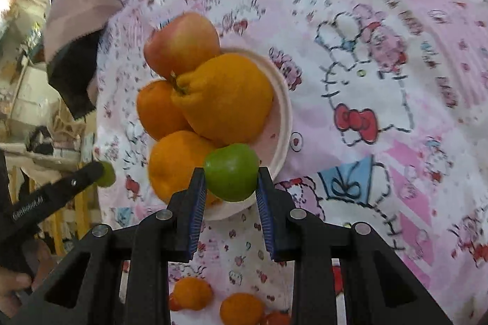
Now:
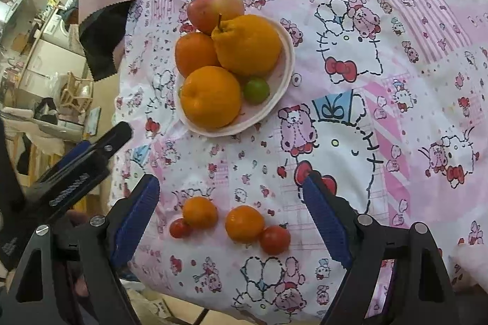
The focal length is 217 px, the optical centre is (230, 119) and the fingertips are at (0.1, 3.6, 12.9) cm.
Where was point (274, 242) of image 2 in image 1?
out of view
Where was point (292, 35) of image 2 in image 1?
[287, 73]
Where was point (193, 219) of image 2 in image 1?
[185, 304]
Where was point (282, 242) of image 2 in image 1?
out of view
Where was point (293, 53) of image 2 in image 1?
[289, 103]
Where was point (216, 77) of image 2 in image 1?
[185, 153]
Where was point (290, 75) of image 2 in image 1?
[288, 137]
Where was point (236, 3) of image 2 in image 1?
[206, 35]
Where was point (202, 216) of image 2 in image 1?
[194, 302]
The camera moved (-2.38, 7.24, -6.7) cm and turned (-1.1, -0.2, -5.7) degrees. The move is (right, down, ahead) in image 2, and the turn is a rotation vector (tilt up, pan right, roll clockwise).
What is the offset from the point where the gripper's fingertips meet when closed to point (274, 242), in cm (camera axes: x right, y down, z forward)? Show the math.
In image 1: out of view, so can't triangulate
Estimated depth ~ 19.5 cm
Right of the camera ~ 4.5 cm
Down from the camera ~ 12.8 cm
From the fingertips = (right, down, depth) - fingertips = (4.5, 12.8, 19.5) - (0.1, 3.6, 12.9) = (4.4, 9.2, 6.6) cm
Would closing now pinch that exact spot? no
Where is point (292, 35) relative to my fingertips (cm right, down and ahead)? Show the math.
In image 1: (287, 73)
Lens distortion: too large to triangulate
Estimated depth ~ 27.9 cm
Right of the camera ~ 8.7 cm
Down from the camera ~ -11.7 cm
From the fingertips = (right, down, depth) - fingertips = (8.7, -11.7, 27.9) - (0.1, 3.6, 12.9) = (8.6, -15.3, 15.0) cm
Would closing now pinch that exact spot? no
